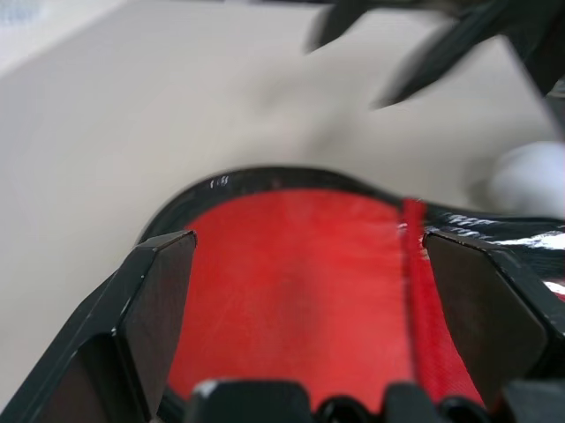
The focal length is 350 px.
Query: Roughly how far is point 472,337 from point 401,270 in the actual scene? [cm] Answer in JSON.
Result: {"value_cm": 13.3}
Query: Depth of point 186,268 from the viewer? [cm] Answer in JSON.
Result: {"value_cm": 9.6}
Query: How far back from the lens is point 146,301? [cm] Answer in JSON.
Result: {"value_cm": 6.7}
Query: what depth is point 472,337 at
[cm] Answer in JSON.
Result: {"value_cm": 7.8}
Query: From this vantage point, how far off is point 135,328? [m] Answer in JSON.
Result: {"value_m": 0.063}
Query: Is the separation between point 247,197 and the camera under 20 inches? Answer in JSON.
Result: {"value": true}
